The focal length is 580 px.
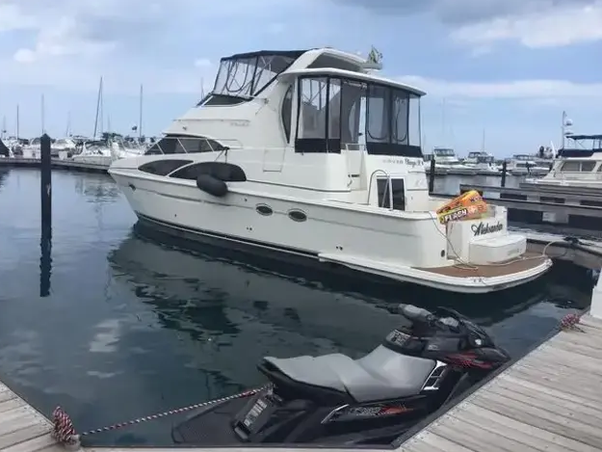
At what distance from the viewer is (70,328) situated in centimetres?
743

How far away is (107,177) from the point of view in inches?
1339

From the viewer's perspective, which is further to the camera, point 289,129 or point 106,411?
point 289,129

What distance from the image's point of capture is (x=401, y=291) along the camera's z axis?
31.6ft

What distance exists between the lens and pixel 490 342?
17.4 ft

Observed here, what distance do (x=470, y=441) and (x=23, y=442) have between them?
111 inches

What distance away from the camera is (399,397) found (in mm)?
4442

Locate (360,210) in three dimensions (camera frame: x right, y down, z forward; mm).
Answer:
(1015, -262, 9811)

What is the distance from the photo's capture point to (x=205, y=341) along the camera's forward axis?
7.13 m

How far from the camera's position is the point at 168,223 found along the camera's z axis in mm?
13596

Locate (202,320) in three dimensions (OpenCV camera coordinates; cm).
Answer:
(-135, 130, 794)

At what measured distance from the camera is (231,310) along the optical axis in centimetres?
844

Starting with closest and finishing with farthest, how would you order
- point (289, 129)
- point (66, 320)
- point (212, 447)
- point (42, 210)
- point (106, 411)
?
point (212, 447) < point (106, 411) < point (66, 320) < point (289, 129) < point (42, 210)

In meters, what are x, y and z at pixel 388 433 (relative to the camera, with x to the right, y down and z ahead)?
(0.64, 1.52, 4.25)

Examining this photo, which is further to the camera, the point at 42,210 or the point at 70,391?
the point at 42,210

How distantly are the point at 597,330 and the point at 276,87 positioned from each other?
780 centimetres

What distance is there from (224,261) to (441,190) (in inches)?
939

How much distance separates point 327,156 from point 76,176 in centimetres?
2707

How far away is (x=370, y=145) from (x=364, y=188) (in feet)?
3.27

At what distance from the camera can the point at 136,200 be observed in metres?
14.5

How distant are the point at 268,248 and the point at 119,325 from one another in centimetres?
434

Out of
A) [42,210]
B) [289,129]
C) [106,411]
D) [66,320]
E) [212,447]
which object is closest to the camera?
[212,447]

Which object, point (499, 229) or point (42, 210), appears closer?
point (499, 229)
